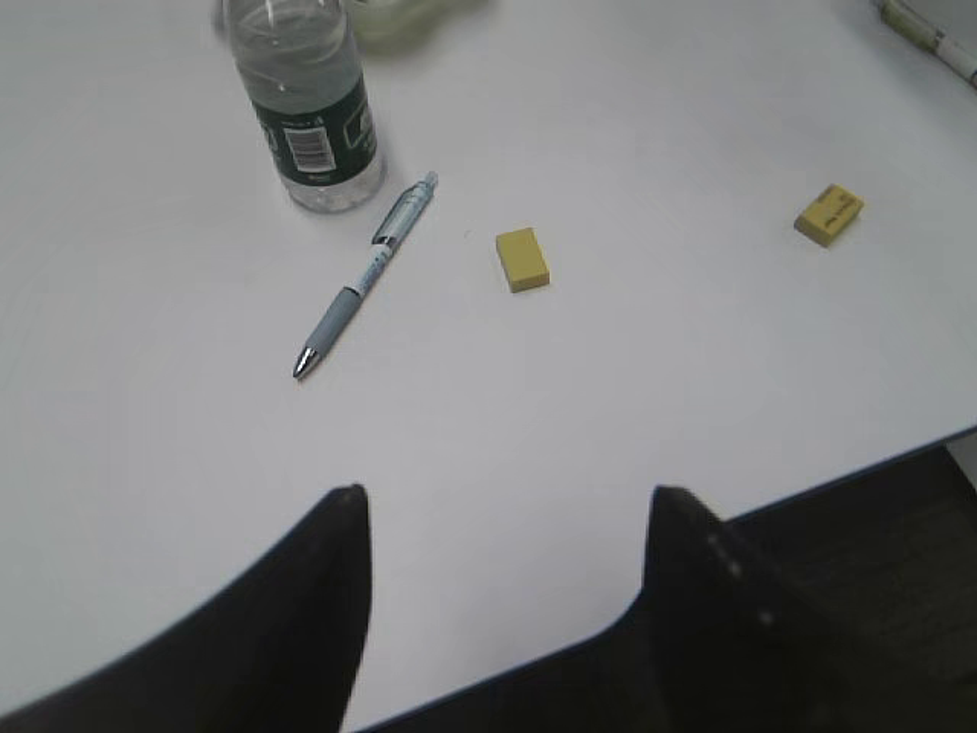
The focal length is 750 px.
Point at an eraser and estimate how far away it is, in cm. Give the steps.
Location: (521, 255)
Endpoints: (503, 266), (540, 254)
Apparent span = √((540 - 503)² + (266 - 254)²) = 39 px
True span ≈ 2.1 cm
Depth = focal length · true span / apparent span = 750 · 2.1 / 39 = 40.4 cm
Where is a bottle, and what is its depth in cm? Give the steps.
Location: (293, 46)
Endpoints: (257, 112), (364, 86)
Apparent span = √((364 - 257)² + (112 - 86)²) = 110 px
True span ≈ 5.4 cm
Depth = focal length · true span / apparent span = 750 · 5.4 / 110 = 36.8 cm
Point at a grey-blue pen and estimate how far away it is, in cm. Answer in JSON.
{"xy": [412, 202], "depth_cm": 43.3}
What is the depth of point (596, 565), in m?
0.330
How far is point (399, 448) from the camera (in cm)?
36.0
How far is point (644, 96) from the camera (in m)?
0.474
